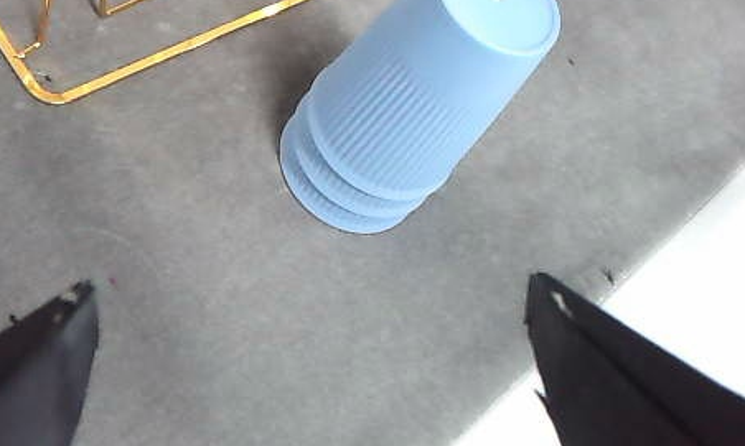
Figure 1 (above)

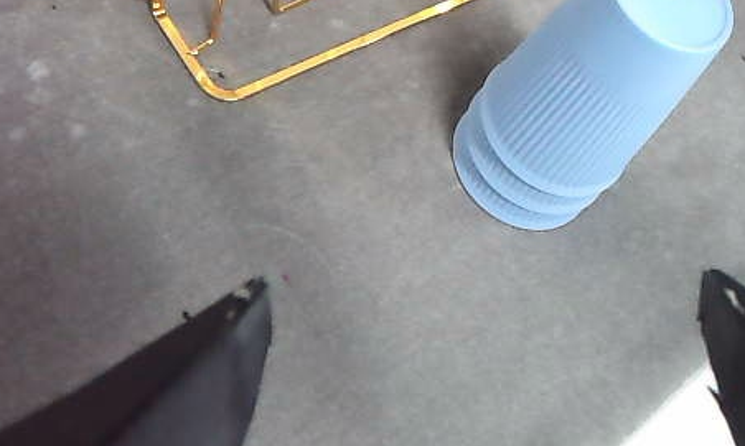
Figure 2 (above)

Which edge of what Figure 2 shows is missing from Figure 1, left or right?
left
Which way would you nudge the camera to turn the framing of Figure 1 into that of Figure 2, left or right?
left
